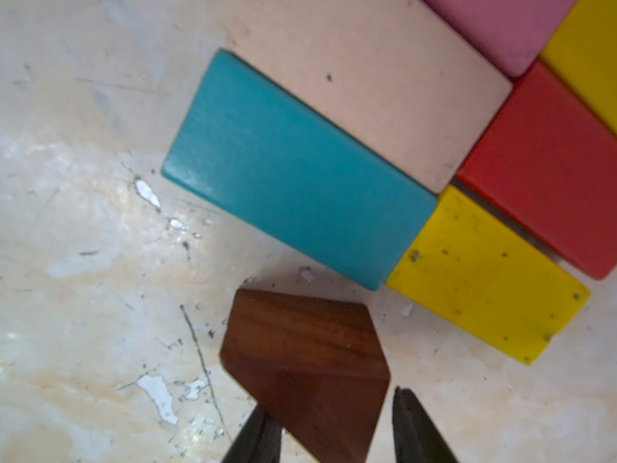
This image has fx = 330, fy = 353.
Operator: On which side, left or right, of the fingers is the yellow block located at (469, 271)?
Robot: right
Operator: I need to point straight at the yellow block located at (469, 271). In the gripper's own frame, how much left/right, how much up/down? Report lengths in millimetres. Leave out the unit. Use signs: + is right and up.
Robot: (38, 34)
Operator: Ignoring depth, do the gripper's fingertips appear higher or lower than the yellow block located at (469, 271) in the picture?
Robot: lower
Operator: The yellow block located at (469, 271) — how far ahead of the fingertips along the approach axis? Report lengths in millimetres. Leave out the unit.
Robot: 16
